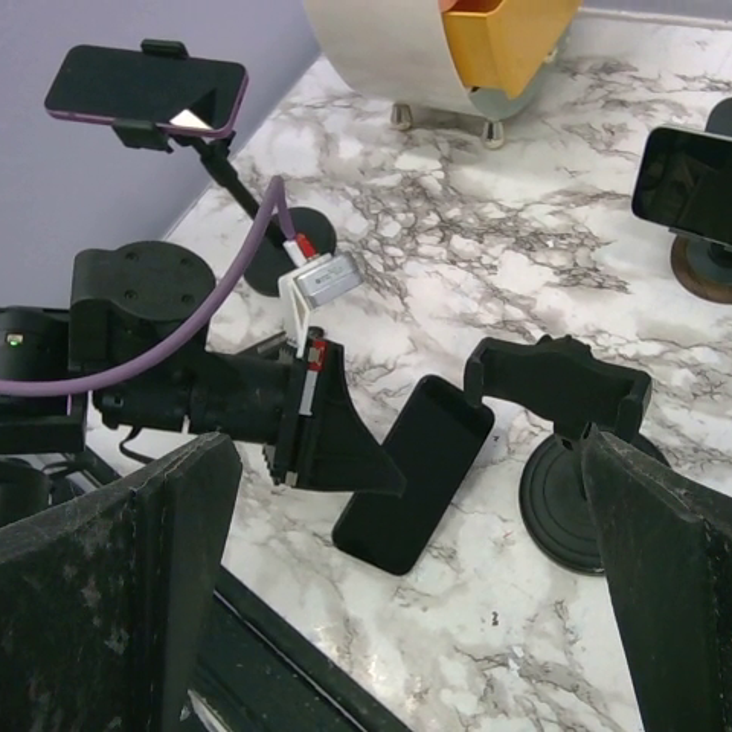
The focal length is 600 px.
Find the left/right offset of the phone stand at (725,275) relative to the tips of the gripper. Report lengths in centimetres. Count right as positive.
24.4
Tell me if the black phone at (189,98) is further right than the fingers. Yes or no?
no
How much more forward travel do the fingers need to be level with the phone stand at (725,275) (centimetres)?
28.3
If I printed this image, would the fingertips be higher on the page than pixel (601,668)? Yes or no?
yes
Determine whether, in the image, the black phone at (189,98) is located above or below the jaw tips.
above
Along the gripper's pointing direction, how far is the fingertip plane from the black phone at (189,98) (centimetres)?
36.7
